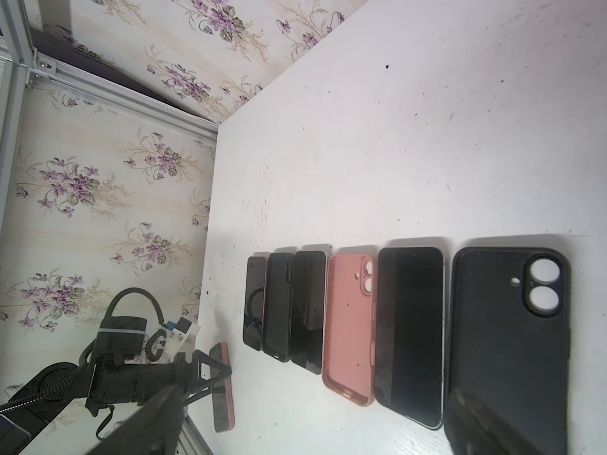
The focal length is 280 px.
Depth-wise, along the approach, the black phone case at (507, 344) lies in front of the fingers by 8.8 centimeters.
With respect to the gripper tips, the lateral displacement of the pink case at (348, 346) is 4.6 centimeters right.
The approach-axis offset between the TCP and the bare phone at (310, 260) is 26.5 centimeters.
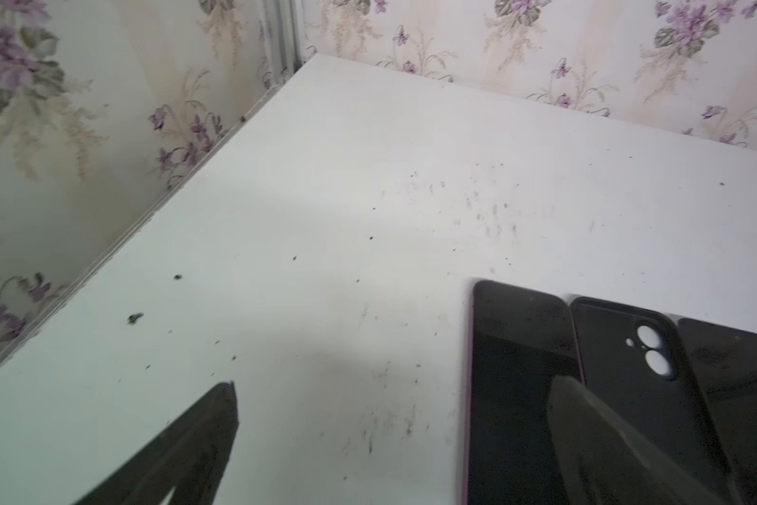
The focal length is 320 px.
Depth-wise, along the approach, the black rubber phone case at (661, 404) lies in front of the fingers by 6.4 centimeters.
With respect to the gripper tips, the lateral displacement of the black rubber phone case at (661, 404) is 16.4 centimeters right.
